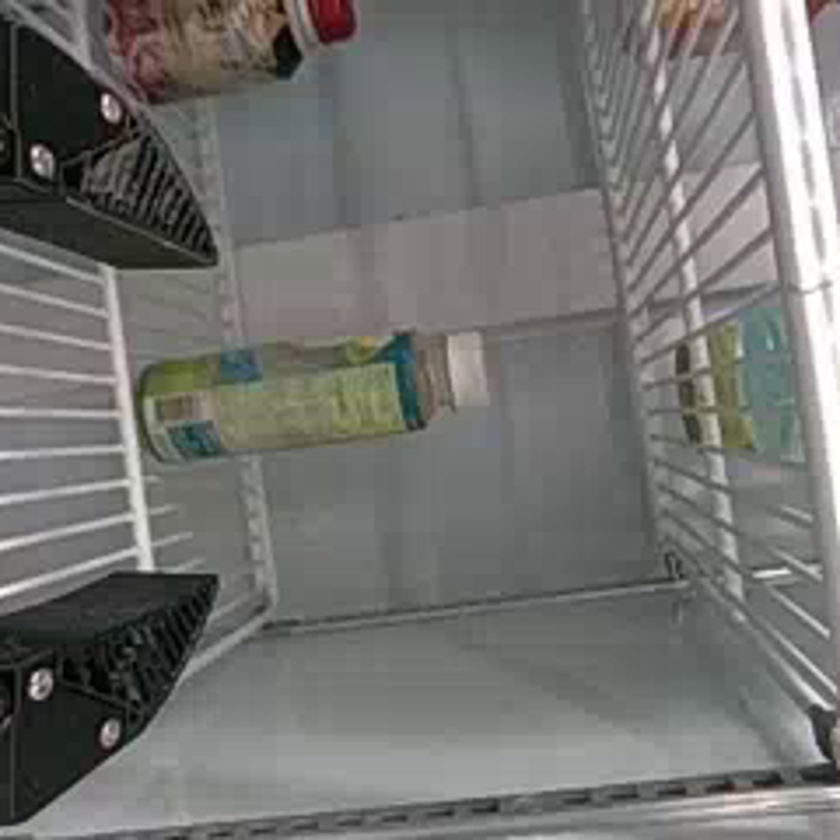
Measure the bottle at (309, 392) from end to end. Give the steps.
Real span ≈ 17.4 cm
Edges: (143, 413), (483, 372)
Span in pixels = √((483 - 143)² + (413 - 372)²) = 342 px
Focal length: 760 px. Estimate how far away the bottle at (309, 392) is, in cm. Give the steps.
Depth = focal length × real span / span in pixels = 760 × 17.4 / 342 = 38.7 cm
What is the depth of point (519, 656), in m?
0.396
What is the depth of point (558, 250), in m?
0.525
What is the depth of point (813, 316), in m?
0.188
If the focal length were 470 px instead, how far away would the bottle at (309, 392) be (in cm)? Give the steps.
Depth = focal length × real span / span in pixels = 470 × 17.4 / 342 = 23.9 cm
